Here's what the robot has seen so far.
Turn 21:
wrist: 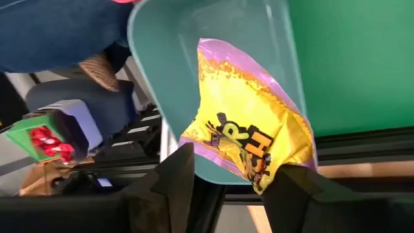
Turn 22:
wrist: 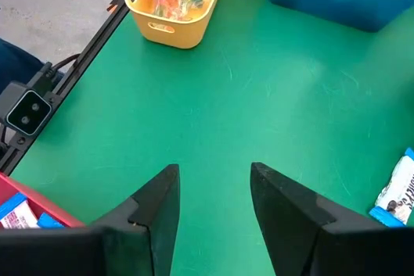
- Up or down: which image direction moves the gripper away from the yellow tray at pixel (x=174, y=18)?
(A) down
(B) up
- A
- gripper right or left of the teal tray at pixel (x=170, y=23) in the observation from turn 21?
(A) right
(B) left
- A
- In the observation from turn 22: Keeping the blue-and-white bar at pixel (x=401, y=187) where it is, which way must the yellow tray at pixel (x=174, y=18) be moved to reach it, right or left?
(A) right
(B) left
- A
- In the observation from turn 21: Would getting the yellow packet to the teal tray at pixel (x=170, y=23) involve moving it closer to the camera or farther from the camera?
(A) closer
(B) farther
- B
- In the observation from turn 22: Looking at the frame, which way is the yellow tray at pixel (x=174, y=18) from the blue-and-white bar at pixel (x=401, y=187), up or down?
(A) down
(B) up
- B
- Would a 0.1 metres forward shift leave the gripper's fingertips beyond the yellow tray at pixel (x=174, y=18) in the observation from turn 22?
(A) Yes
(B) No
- B
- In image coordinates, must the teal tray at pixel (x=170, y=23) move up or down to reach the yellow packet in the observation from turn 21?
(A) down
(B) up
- A
